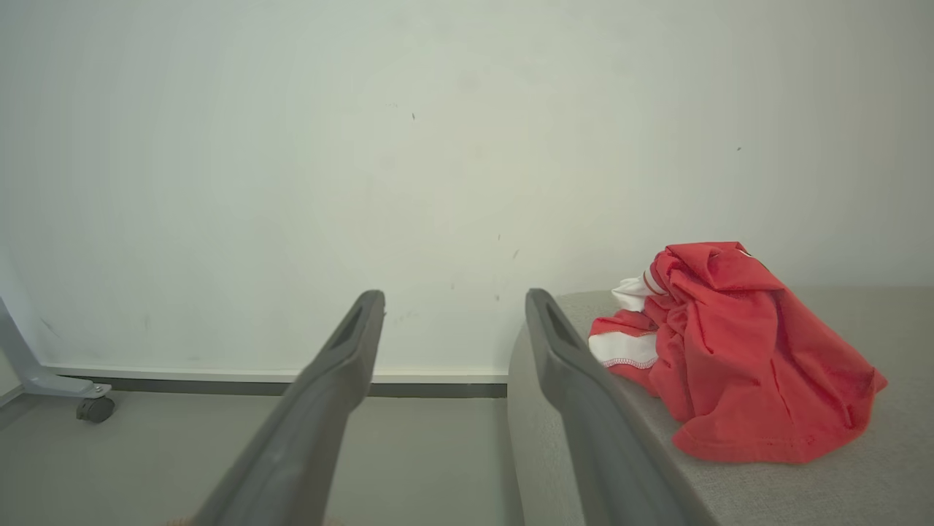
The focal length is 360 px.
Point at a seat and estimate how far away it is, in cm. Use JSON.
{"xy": [802, 481], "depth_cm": 23.9}
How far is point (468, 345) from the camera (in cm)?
76.7
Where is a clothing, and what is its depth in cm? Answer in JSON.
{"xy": [737, 358], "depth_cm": 24.7}
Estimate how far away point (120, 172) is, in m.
0.632
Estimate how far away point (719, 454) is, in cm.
25.9
